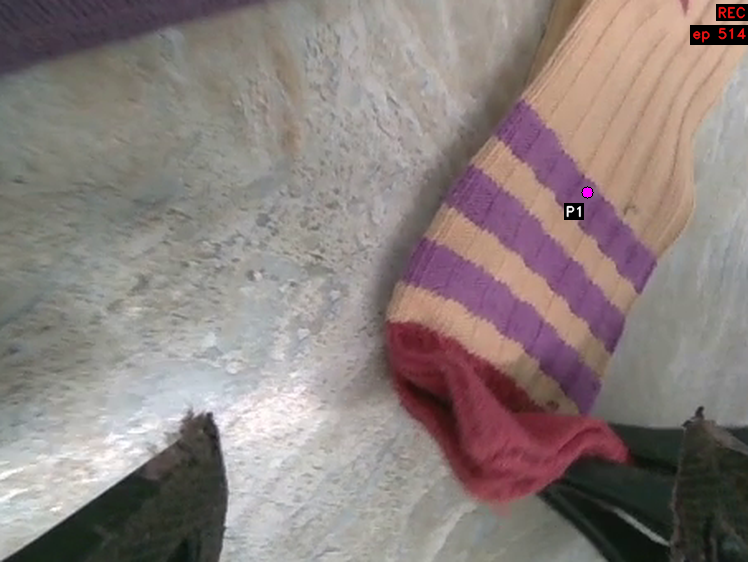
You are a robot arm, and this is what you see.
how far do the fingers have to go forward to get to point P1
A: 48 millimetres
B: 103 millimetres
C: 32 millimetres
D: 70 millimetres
B: 103 millimetres
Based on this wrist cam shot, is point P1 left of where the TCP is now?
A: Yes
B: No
B: No
